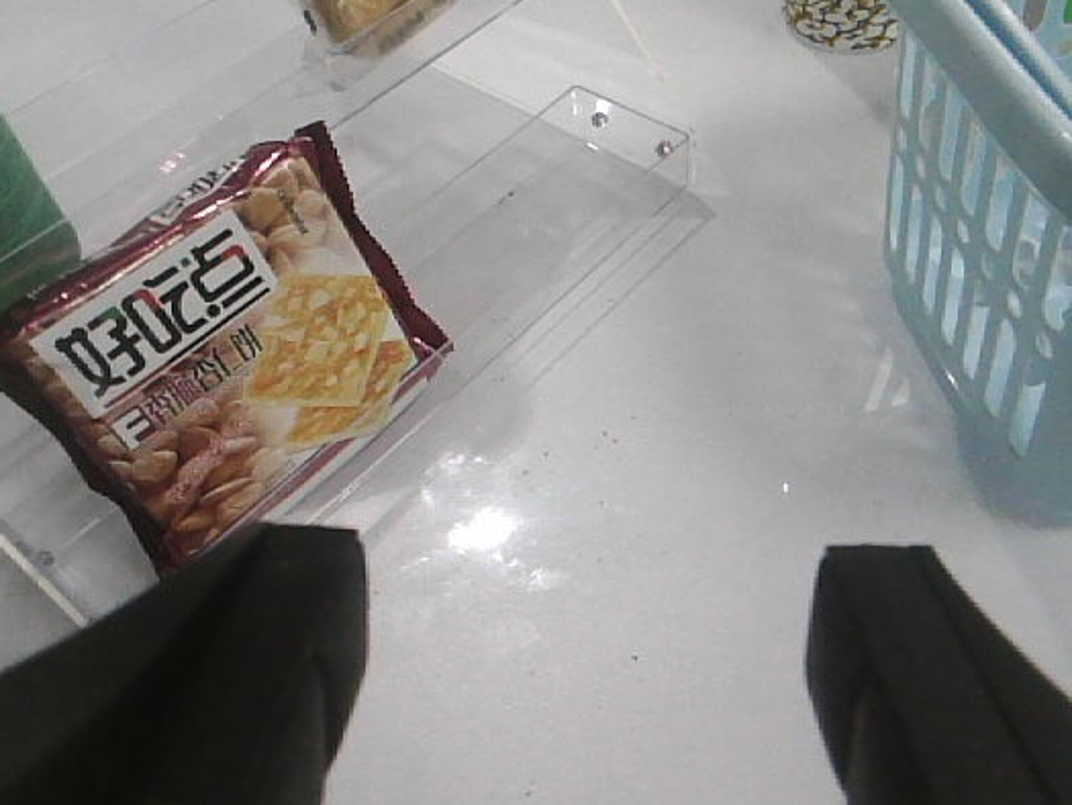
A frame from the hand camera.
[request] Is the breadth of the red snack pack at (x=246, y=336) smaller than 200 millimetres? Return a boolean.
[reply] true
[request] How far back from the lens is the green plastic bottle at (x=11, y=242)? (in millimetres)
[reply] 344
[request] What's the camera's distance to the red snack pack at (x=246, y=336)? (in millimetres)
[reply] 371
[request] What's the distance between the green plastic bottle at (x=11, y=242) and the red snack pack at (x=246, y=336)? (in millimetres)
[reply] 81
